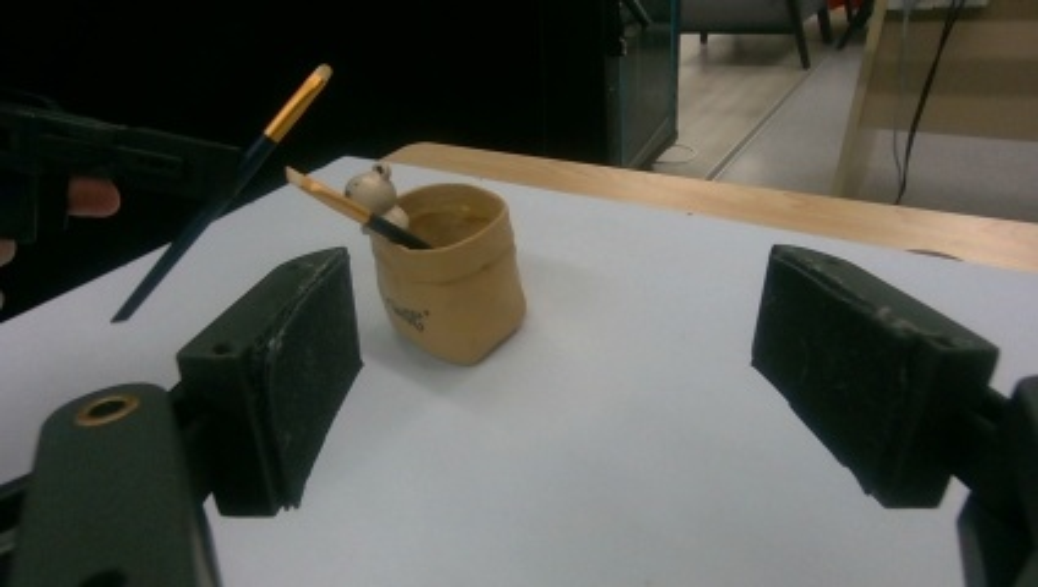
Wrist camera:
Not the length, the width: how wide is the tan cup? 2.9 inches
How long is the tan cup please? 4.1 inches
Can you tell how far the tan cup is from the camera? 10.3 inches
